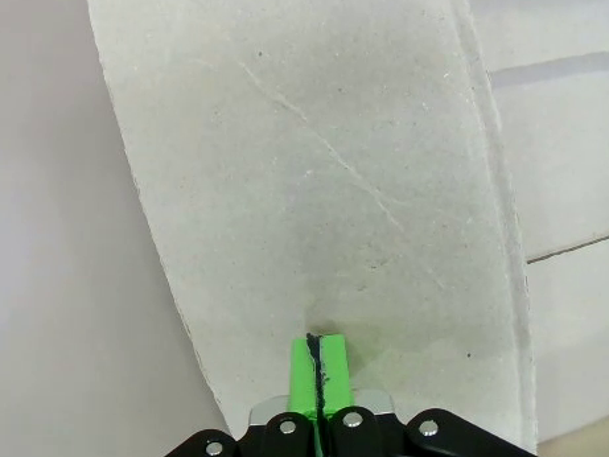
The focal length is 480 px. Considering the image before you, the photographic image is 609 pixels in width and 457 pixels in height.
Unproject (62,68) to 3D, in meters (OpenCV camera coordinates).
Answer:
(-0.119, -0.080, 0.207)

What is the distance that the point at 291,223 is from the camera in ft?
0.502

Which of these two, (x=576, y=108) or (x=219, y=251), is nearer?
(x=219, y=251)

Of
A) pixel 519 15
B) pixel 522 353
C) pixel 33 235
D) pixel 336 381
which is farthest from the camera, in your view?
pixel 33 235

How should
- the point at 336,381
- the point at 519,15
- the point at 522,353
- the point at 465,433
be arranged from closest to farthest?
the point at 465,433 < the point at 336,381 < the point at 522,353 < the point at 519,15

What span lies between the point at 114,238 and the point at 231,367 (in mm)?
101

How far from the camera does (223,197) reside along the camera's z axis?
0.153 m

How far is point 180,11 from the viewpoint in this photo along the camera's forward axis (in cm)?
13.8

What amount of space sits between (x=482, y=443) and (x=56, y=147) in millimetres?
224

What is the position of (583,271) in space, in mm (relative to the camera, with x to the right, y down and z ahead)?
(150, 23, 227)

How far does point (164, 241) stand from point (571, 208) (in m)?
0.196

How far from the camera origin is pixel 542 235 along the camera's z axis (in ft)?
0.733

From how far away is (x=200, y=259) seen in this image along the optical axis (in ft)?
0.522

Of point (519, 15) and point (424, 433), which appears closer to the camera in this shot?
point (424, 433)

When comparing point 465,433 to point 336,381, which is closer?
point 465,433

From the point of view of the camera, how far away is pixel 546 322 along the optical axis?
234 mm

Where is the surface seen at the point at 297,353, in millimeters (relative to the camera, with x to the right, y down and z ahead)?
(-2, 40, 148)

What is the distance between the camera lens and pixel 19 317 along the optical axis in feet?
0.784

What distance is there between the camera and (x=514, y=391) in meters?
0.160

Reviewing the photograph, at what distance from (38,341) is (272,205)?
184 mm

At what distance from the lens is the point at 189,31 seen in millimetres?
140

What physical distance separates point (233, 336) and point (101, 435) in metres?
0.161
